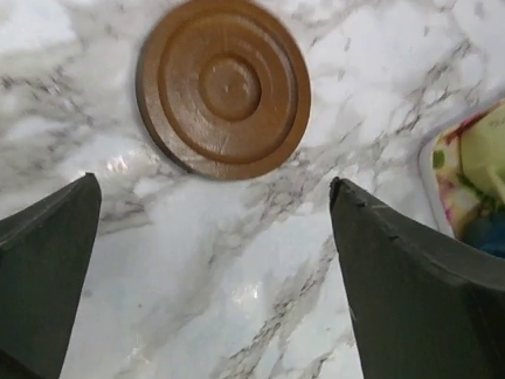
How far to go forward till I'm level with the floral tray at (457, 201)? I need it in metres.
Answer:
It's 0.104 metres.
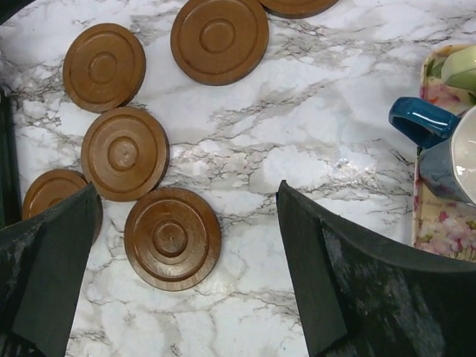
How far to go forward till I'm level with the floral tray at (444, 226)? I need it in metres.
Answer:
It's 0.059 metres.
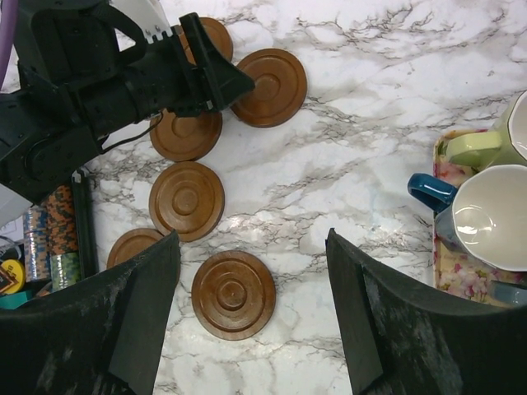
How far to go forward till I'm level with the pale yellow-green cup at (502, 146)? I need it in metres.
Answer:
It's 0.125 metres.
